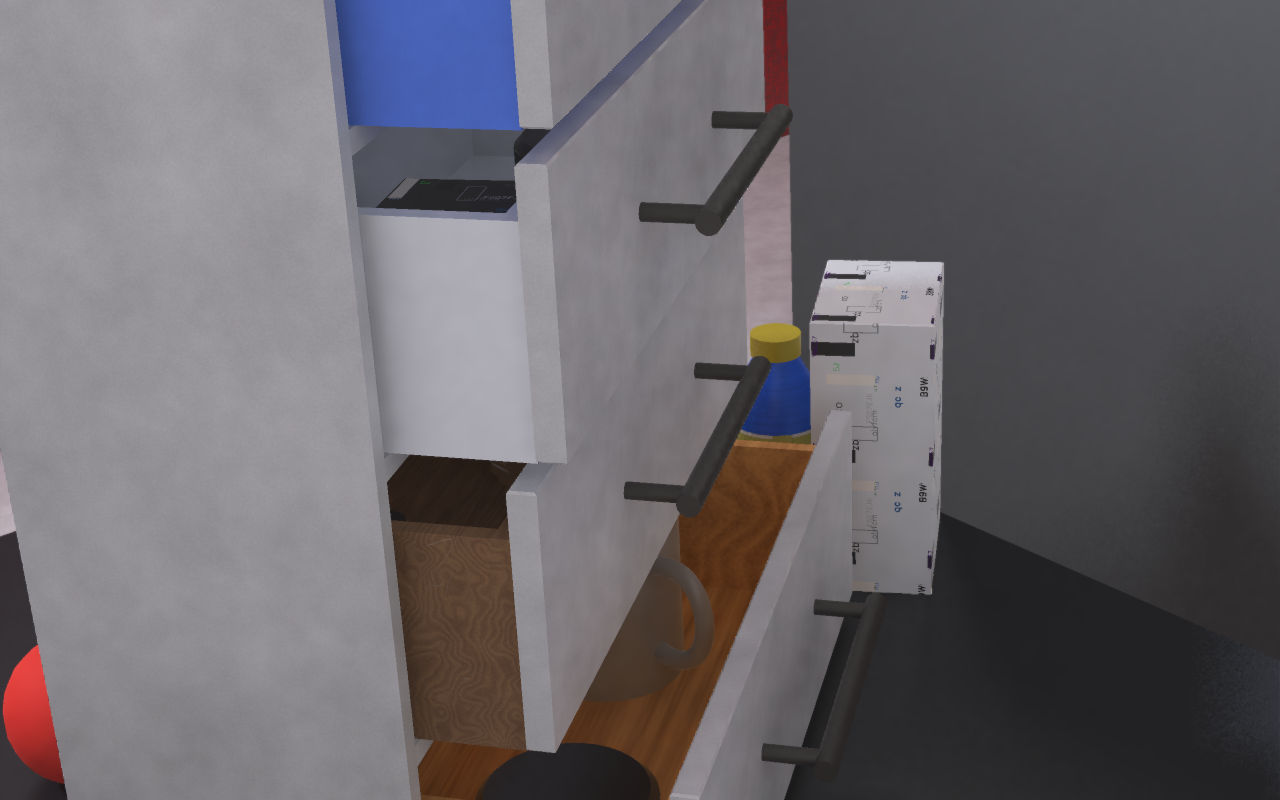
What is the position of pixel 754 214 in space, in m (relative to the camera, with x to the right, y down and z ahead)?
(0.245, -0.397, 4.351)

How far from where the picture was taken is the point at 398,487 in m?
1.01

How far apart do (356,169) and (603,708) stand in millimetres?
311

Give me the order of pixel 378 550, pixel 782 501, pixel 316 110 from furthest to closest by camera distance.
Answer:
pixel 782 501 > pixel 378 550 > pixel 316 110

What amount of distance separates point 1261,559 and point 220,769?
2.756 feet

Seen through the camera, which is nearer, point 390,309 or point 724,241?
point 390,309

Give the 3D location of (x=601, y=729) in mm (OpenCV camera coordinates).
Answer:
(-20, 168, 1036)

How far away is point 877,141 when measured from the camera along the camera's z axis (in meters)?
1.58

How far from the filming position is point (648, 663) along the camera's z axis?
1.06 metres

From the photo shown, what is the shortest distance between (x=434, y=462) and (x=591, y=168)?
327mm

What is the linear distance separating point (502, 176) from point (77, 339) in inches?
13.54

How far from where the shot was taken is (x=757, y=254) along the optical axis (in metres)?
4.12

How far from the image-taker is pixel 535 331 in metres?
0.72

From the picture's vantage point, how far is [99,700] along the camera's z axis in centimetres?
82.5

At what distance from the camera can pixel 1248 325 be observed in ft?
4.46

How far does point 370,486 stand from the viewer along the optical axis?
2.459 ft

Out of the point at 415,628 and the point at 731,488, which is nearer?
the point at 415,628

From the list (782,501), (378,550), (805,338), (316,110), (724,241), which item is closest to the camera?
(316,110)

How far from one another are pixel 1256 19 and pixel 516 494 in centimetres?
74.2

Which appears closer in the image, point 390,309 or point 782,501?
point 390,309

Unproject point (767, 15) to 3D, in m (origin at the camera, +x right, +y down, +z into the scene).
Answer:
(0.296, -0.892, 4.711)

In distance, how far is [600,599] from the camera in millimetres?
846

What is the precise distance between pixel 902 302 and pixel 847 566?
150 millimetres
